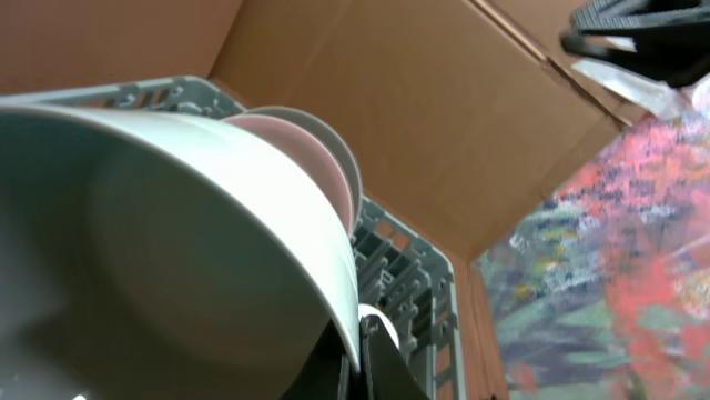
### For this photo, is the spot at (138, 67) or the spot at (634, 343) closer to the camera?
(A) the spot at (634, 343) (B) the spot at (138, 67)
B

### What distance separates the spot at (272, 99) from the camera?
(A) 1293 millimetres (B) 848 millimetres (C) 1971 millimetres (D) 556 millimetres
B

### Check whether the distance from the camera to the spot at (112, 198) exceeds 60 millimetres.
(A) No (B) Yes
B

